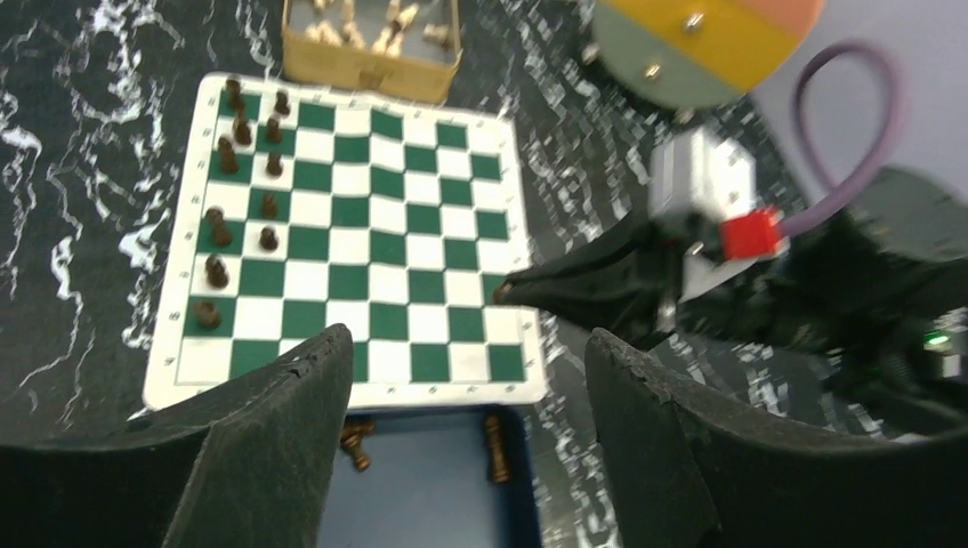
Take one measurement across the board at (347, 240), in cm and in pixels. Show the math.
Real size: about 33.6 cm
Edge pixels: (172, 241), (528, 239)
Apparent size = sqrt((528 - 172)^2 + (241 - 239)^2) = 356 px
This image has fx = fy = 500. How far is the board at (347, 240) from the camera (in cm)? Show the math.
Distance = focal length * real size / apparent size = 500 * 33.6 / 356 = 47.2 cm
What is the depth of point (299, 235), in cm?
45.6
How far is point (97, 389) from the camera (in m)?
0.361
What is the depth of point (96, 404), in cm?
35.8
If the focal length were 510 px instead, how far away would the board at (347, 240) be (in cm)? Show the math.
Distance = focal length * real size / apparent size = 510 * 33.6 / 356 = 48.1 cm
